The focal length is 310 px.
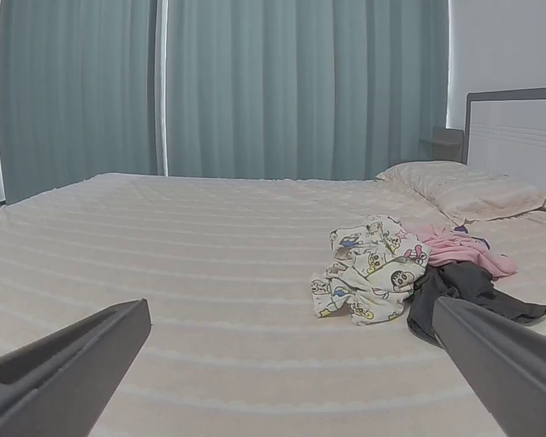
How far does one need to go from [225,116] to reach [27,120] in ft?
5.293

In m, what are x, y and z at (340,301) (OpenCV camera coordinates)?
(0.113, 0.144, 0.531)

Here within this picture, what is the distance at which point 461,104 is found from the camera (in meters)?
1.479

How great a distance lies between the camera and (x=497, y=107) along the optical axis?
110.5 centimetres

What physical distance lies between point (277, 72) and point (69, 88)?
4.849 feet

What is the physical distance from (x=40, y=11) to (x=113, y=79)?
89.4 centimetres

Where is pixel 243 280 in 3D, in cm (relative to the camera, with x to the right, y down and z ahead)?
(-6.2, 13.2, 66.2)

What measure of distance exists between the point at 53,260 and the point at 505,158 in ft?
5.244

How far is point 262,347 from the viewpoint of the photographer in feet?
1.570

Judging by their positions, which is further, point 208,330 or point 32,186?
point 32,186

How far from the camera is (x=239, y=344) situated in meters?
0.482

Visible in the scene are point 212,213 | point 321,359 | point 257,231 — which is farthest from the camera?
point 212,213

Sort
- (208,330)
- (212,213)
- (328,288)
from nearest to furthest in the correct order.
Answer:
(208,330)
(328,288)
(212,213)

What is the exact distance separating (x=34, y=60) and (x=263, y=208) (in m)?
2.155

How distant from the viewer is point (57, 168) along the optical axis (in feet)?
6.732

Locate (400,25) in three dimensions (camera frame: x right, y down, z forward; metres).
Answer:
(0.769, -1.129, 1.531)

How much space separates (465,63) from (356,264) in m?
1.475

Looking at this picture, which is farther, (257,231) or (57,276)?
(257,231)

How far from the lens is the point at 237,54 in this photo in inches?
65.77

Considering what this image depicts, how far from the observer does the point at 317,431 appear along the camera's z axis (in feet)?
1.103

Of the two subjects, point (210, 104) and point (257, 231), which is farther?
point (210, 104)

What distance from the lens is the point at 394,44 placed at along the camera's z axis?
1.578 meters

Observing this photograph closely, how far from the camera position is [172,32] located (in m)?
1.651
